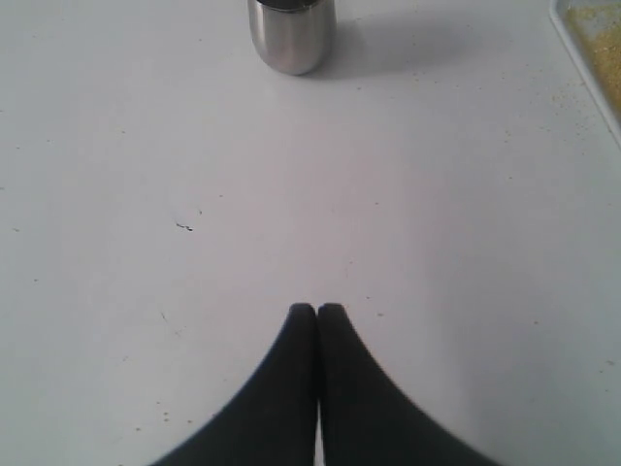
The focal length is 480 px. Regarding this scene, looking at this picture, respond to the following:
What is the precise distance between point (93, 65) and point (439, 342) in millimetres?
383

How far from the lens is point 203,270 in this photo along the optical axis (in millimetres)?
349

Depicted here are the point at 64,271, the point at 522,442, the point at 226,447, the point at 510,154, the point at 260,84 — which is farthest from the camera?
the point at 260,84

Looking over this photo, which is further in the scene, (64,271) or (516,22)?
(516,22)

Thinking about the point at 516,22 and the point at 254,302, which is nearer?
the point at 254,302

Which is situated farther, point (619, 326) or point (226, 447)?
point (619, 326)

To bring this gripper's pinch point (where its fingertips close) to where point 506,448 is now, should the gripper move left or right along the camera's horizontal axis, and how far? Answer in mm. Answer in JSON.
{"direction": "right", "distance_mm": 117}

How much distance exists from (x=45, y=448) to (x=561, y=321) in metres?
0.342

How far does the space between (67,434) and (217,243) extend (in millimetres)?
153

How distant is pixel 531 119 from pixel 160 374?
0.350 metres

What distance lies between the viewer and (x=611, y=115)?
15.37 inches

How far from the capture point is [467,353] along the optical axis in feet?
1.039

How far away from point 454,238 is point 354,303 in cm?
9.1

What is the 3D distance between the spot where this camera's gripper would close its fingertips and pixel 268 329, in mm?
216

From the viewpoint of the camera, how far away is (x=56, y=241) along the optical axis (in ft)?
1.189

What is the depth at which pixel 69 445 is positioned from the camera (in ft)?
0.979

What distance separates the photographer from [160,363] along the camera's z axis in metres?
0.319

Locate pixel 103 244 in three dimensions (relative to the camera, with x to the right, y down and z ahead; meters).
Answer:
(-0.154, 0.024, 0.360)

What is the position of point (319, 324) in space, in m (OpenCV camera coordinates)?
(0.002, 0.024, 0.102)

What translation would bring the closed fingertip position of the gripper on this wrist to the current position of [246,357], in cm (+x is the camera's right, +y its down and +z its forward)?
(-4.3, 6.5, 20.0)

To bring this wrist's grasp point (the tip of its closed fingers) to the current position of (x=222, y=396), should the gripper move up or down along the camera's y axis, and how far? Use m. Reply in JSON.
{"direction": "down", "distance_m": 0.087}

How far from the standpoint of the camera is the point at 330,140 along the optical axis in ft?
1.313

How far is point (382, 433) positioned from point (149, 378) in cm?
28.6

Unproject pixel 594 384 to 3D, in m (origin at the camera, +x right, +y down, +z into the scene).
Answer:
(0.181, 0.110, 0.306)

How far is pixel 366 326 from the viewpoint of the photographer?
32.7 cm

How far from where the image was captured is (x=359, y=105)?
0.417m

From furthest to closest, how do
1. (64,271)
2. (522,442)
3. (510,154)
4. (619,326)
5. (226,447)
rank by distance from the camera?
(510,154) > (64,271) > (619,326) > (522,442) > (226,447)
